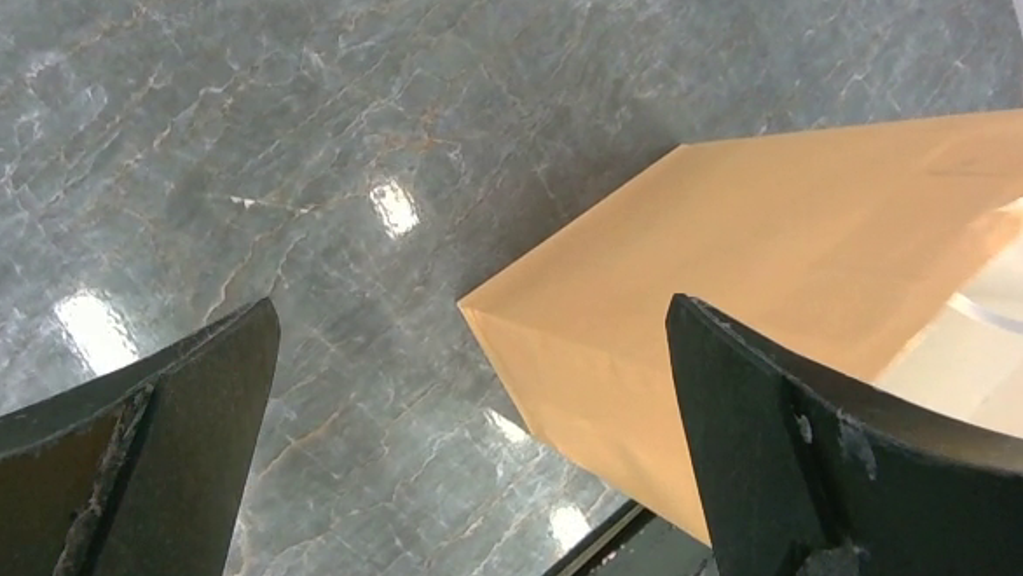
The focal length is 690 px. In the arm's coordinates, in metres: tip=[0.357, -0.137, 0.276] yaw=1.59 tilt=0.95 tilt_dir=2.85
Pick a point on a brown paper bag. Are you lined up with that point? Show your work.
Brown paper bag: at (835, 240)
Where the gripper would land if it went straight down: (297, 263)
Gap right in the picture ≈ 0.178 m
Gap up in the picture ≈ 0.014 m
Picture right, in the arm's axes = (cos(yaw), sin(yaw)) = (cos(1.59), sin(1.59)) = (-0.019, 1.000)
Picture up, in the arm's axes = (-sin(yaw), cos(yaw)) = (-1.000, -0.019)
Move = gap right × picture right + gap up × picture up = 0.178 × (-0.019, 1.000) + 0.014 × (-1.000, -0.019) = (-0.017, 0.178) m
Target = tip + move = (0.357, -0.137) + (-0.017, 0.178) = (0.340, 0.041) m
Distance to move = √((-0.017)² + 0.178²) = 0.179 m
Lined up (within 0.02 m)? 0.179 ≥ 0.02, so no
